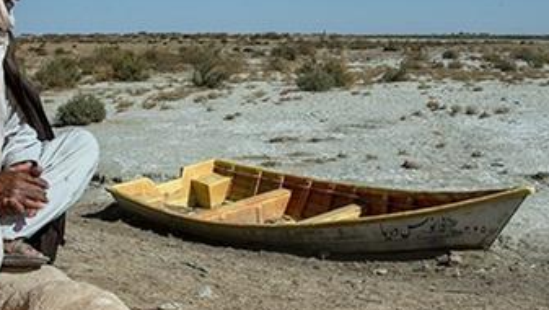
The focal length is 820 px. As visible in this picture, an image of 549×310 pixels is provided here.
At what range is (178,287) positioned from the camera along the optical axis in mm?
6327

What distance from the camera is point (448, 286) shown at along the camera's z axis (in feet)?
23.2

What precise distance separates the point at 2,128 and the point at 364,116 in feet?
50.0

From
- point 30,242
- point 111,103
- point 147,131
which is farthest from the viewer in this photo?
point 111,103

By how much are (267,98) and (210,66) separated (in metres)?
5.06

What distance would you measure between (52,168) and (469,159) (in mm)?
10488

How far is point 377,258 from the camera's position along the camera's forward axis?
25.9 ft

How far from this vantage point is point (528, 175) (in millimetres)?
11289

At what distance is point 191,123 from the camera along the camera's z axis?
1680 cm

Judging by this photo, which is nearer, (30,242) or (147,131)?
(30,242)

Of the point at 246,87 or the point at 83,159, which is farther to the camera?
the point at 246,87

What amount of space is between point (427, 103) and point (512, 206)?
38.5 feet

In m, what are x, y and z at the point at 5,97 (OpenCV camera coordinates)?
(-0.89, -0.19, 2.75)

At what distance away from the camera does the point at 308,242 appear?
7.85m

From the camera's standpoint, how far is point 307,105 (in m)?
19.7

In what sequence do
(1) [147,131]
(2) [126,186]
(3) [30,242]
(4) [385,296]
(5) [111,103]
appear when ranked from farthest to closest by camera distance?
(5) [111,103]
(1) [147,131]
(2) [126,186]
(4) [385,296]
(3) [30,242]

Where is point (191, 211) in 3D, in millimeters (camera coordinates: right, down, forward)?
(-944, 635, 9442)

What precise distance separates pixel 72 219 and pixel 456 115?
33.6ft

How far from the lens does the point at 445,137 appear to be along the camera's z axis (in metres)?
14.4

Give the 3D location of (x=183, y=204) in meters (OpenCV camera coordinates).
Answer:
(-1.08, 0.58, 9.82)

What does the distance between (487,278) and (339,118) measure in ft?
33.3

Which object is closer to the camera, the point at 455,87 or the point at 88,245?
the point at 88,245

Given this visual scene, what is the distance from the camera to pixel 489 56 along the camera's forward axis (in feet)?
136
